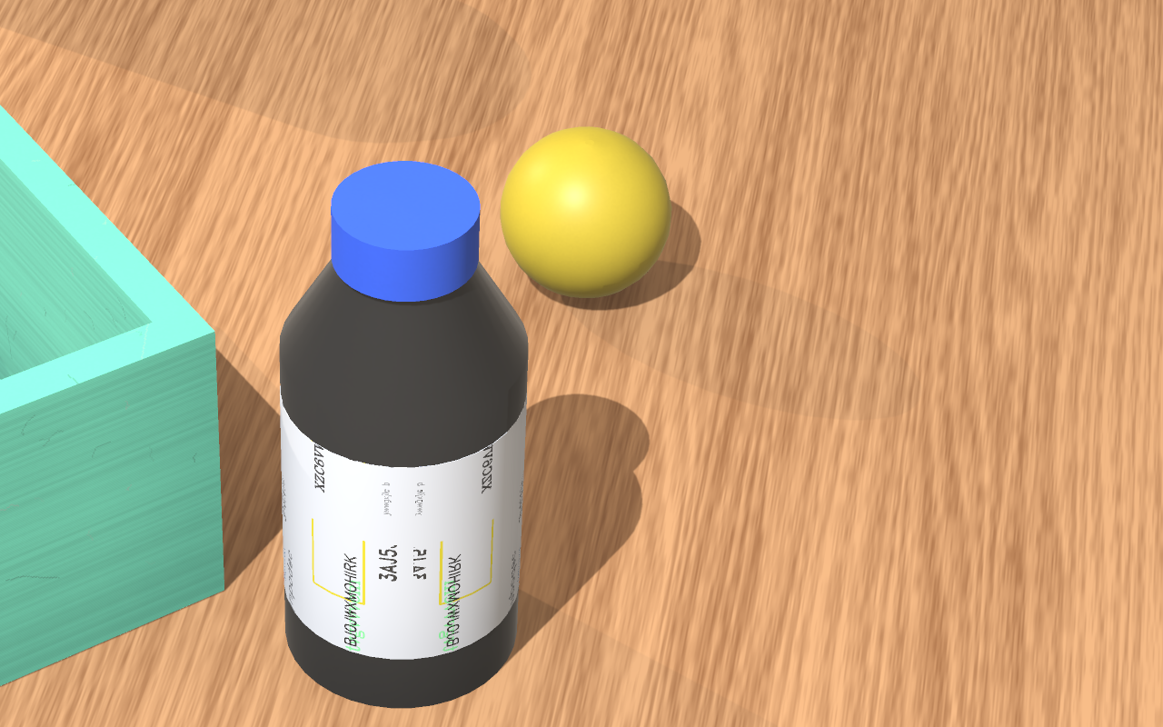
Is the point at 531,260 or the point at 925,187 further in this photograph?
the point at 925,187

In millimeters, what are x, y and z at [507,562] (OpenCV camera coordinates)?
(-16, 43, 707)

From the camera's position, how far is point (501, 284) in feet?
2.727

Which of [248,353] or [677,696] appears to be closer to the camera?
[677,696]

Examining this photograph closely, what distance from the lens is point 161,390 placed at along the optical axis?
2.274ft

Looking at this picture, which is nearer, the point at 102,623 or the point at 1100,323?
the point at 102,623

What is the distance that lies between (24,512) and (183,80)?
232 millimetres

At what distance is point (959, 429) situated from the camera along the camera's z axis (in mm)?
795

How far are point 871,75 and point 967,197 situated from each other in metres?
0.059

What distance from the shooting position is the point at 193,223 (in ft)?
2.775

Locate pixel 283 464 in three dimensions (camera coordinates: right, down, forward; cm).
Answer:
(-6.3, 2.1, 69.5)

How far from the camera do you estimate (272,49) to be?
2.979 feet

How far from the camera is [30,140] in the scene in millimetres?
743

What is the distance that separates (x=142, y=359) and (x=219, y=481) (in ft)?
0.149

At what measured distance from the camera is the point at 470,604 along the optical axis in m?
0.702

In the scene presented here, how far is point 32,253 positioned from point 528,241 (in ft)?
0.422

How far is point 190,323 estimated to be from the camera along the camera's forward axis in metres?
0.695
